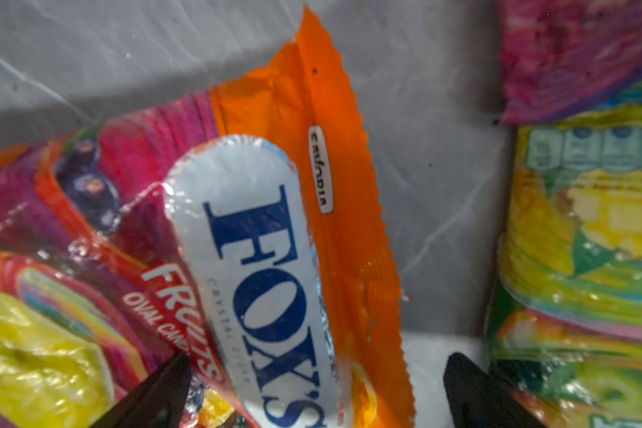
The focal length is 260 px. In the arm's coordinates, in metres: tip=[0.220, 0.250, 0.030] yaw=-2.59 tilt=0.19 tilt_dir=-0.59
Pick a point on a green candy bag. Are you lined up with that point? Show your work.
Green candy bag: at (598, 254)
Going straight down, the gripper lands at: (313, 367)
Error right in the image ≈ 0.084 m
Error up in the image ≈ 0.045 m
Image right, in the arm's axes = (cos(yaw), sin(yaw)) = (cos(-2.59), sin(-2.59)) = (-0.852, -0.524)
Image up, in the arm's axes = (-sin(yaw), cos(yaw)) = (0.524, -0.852)
Move = error right * image right + error up * image up = 0.084 * (-0.852, -0.524) + 0.045 * (0.524, -0.852) = (-0.048, -0.082) m
New position = tip + move = (0.220, 0.250) + (-0.048, -0.082) = (0.172, 0.168) m
Length of the move = sqrt((-0.048)^2 + (-0.082)^2) = 0.095 m
Lined up (within 0.02 m)? 0.095 >= 0.02, so no
